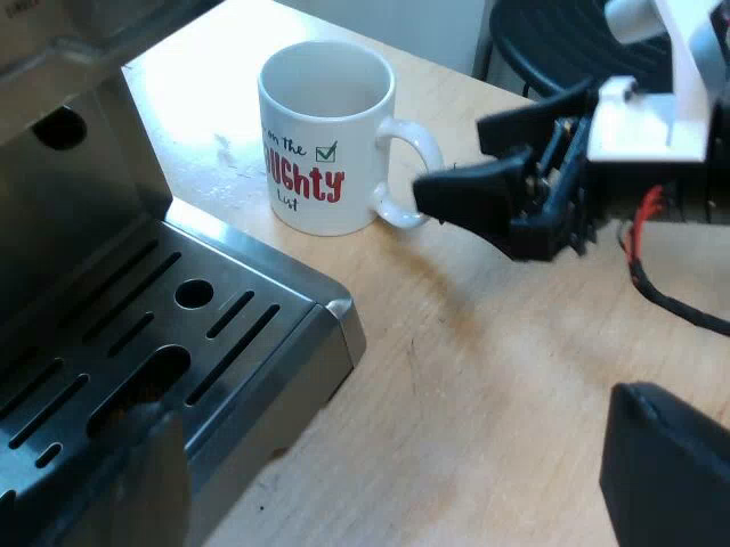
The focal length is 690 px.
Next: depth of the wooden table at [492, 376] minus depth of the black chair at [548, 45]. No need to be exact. about -59 centimeters
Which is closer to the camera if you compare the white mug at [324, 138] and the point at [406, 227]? the white mug at [324, 138]
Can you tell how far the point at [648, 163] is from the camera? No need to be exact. about 31 centimeters
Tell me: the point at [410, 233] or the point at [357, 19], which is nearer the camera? the point at [410, 233]
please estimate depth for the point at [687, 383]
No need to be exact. about 39 centimeters
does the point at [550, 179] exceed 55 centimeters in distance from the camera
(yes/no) no
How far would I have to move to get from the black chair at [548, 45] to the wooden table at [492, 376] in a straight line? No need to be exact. about 73 centimeters
